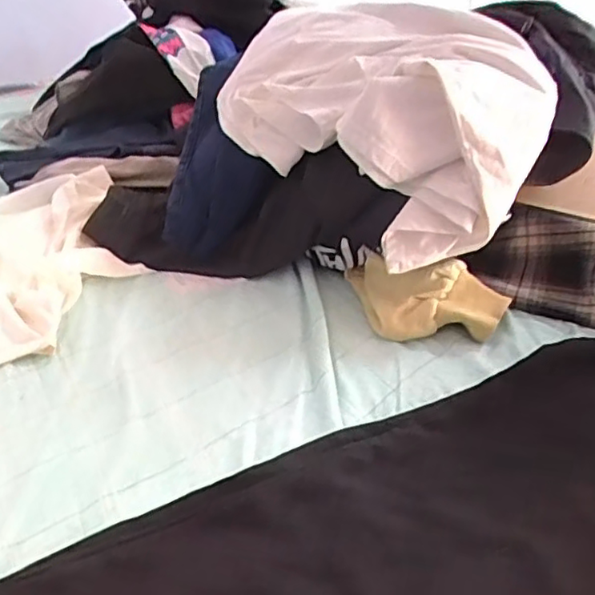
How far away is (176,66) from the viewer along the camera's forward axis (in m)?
1.059

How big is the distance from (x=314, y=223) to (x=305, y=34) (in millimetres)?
259

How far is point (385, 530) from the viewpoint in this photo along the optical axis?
0.461 metres

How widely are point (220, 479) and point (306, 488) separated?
70mm

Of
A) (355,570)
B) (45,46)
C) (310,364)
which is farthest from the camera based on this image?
(45,46)

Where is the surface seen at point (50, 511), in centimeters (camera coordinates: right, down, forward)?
(-19.4, 16.8, 49.1)

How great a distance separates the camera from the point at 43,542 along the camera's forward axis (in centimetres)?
46.4

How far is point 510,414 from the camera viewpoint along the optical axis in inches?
21.72

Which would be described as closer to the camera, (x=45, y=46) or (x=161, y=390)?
(x=161, y=390)

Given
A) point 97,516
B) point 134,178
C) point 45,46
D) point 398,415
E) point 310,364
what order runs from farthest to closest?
point 45,46
point 134,178
point 310,364
point 398,415
point 97,516

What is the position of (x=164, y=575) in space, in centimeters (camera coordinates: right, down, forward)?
(-9.0, 18.8, 42.3)

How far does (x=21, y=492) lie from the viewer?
0.507 metres

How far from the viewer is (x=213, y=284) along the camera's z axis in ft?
2.557

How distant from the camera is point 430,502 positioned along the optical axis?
1.591ft

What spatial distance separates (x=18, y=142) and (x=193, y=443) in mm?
903

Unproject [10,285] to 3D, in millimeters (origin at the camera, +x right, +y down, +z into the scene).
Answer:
(-337, -14, 738)

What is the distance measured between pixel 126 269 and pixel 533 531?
55.7cm

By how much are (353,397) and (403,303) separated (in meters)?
0.132

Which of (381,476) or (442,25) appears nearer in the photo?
(381,476)

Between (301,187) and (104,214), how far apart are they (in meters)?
0.259

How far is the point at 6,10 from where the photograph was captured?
1570 mm

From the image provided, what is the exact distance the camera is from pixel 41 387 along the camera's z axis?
0.612 metres

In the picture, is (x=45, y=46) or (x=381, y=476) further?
(x=45, y=46)
